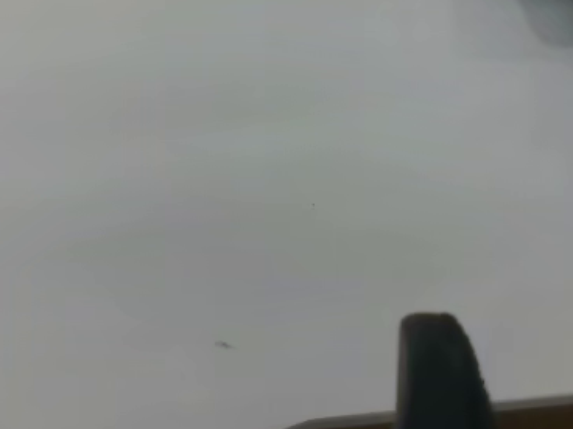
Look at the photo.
(1) What's the camera depth reading for pixel column 195, row 78 (cm)?
Solution: 41.0
(2) How far is pixel column 173, row 153 from where the picture was taken (cm)?
Solution: 40.0
(3) Please tell me the depth of pixel column 224, row 184 as seen from the camera. (Unit: cm)
Solution: 39.8
(4) is pixel column 145, row 362 further away than 80 centimetres from cam
Reply YES or NO.
Solution: NO.
(5) distance pixel column 55, row 48 and pixel column 173, row 153
(Unit: cm)
Solution: 6.8
(6) How far does pixel column 55, row 48 lie from the point of view of this shot (cm)?
Solution: 40.5
